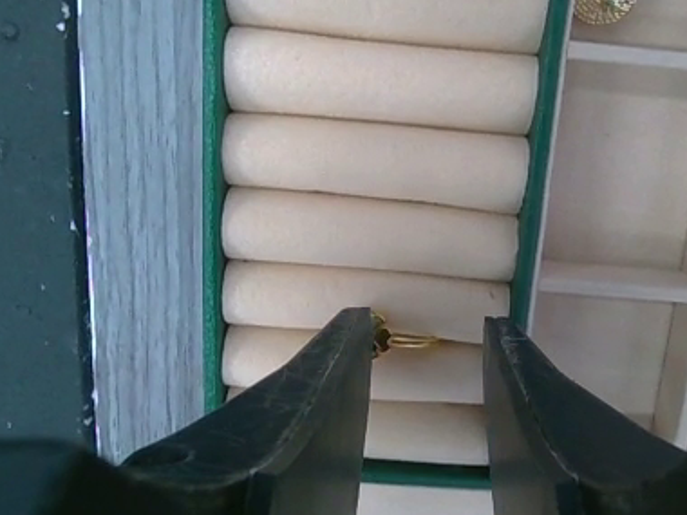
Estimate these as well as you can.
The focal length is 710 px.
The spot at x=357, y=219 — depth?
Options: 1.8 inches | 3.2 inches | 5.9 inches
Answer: 5.9 inches
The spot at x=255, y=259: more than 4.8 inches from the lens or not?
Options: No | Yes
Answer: Yes
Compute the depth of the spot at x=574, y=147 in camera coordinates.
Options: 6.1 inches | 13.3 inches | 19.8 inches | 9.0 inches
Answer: 6.1 inches
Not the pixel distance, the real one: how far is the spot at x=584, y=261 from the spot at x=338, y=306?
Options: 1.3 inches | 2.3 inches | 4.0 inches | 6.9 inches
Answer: 2.3 inches
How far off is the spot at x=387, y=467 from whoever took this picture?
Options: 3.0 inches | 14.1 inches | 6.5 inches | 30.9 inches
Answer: 6.5 inches
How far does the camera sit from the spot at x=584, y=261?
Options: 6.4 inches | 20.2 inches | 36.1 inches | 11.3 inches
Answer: 6.4 inches
